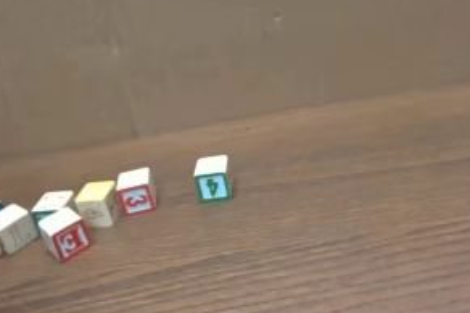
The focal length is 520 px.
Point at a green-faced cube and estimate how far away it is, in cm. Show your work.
Pixel: (213, 186)
Edges: (209, 156), (215, 200)
Size in pixels = sqrt((215 - 209)^2 + (200 - 156)^2) = 44 px
True size ≈ 4.0 cm
Distance from the camera = focal length * true size / size in pixels = 520 * 4.0 / 44 = 47.3 cm
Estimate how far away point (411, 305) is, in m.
0.328
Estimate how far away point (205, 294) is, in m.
0.374
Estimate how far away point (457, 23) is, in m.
0.588
